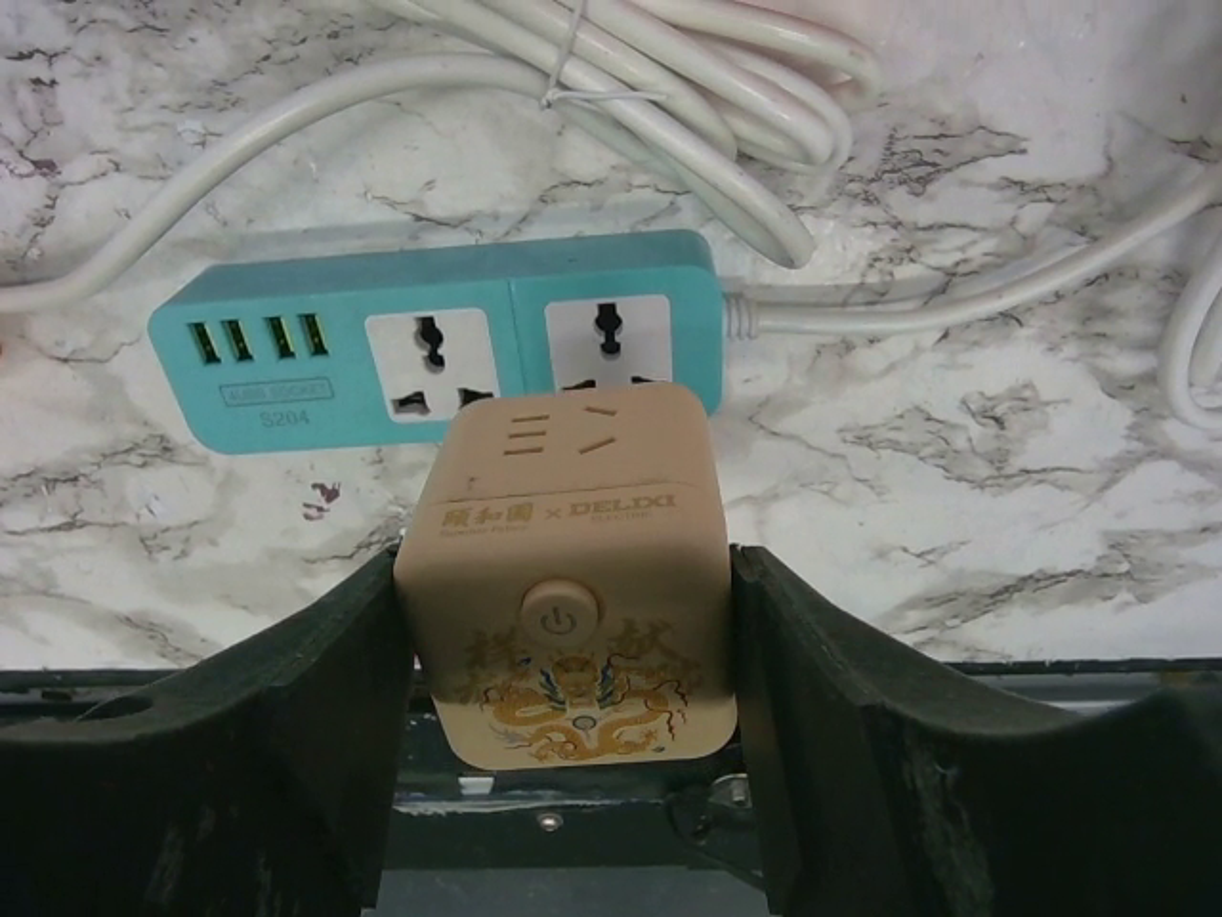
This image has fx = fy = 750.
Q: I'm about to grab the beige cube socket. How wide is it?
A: 0.053 metres
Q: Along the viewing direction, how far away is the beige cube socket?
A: 0.118 metres
